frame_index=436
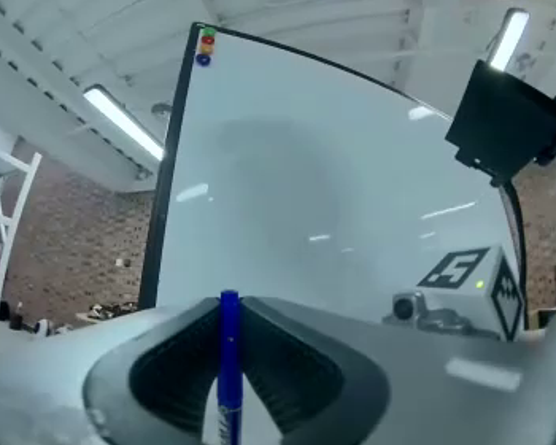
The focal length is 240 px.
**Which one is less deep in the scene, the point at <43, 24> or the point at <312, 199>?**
The point at <312, 199>, by the look of it.

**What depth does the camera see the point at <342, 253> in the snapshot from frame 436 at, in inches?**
Around 15.4 inches.

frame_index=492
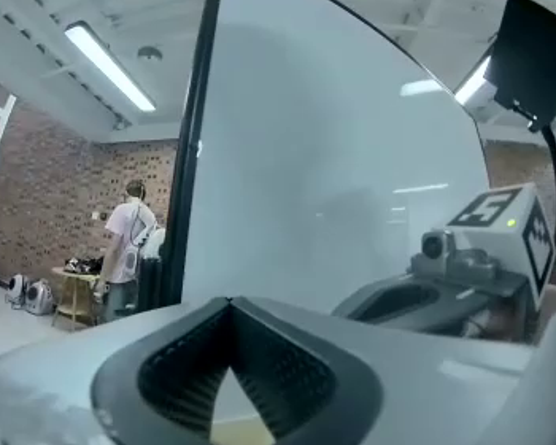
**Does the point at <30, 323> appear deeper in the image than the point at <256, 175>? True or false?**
True

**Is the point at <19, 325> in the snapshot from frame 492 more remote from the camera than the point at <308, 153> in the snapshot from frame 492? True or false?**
True

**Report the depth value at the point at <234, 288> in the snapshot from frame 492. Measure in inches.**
The camera is 9.6 inches from the point at <234, 288> in the snapshot from frame 492.

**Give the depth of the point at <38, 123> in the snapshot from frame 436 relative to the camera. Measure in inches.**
Somewhere near 59.3 inches.

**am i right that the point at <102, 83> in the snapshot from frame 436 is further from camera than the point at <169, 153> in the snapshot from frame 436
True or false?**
True

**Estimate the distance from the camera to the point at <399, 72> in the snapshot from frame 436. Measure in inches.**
Maybe 71.6 inches.

